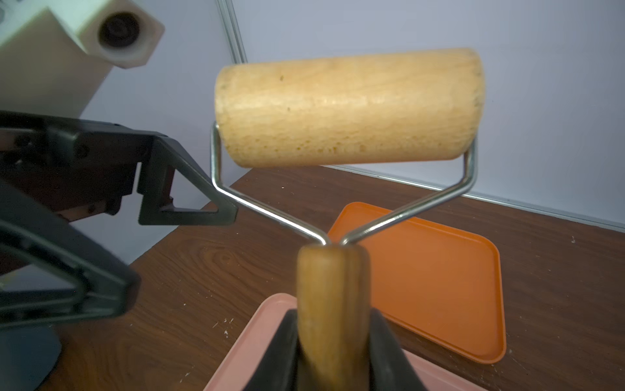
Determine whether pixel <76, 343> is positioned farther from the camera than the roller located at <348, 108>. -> yes
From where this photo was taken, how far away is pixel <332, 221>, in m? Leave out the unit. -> 0.543
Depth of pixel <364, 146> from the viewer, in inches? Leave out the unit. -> 3.2
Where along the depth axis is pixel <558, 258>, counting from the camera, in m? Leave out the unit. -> 0.424
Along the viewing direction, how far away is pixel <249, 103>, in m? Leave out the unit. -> 0.077
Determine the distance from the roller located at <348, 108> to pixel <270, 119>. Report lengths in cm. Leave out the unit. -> 2.8
